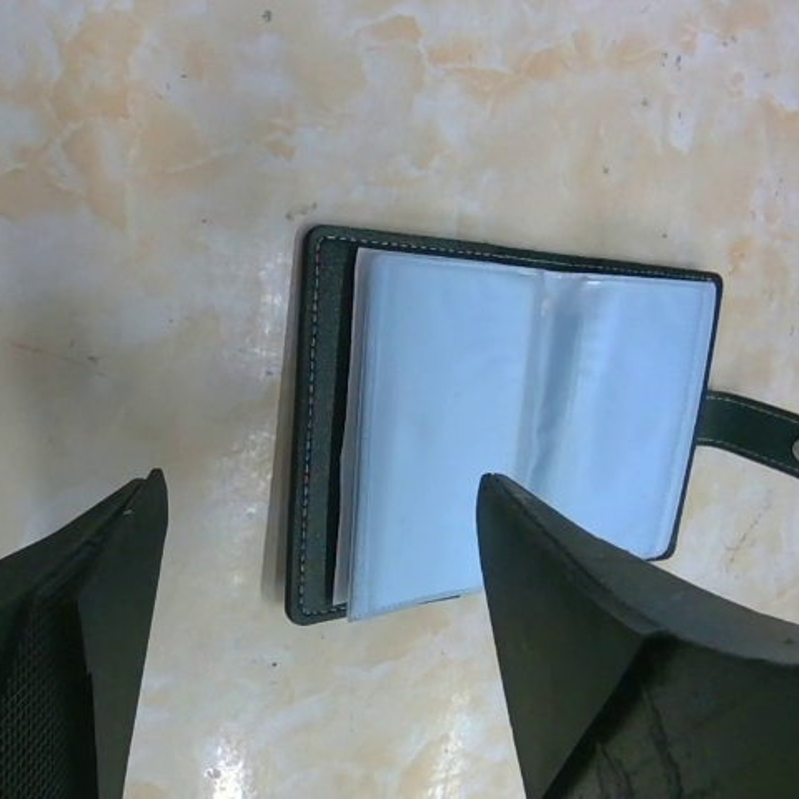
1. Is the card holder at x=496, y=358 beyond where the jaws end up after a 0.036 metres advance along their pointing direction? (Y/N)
Y
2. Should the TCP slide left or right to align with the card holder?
right
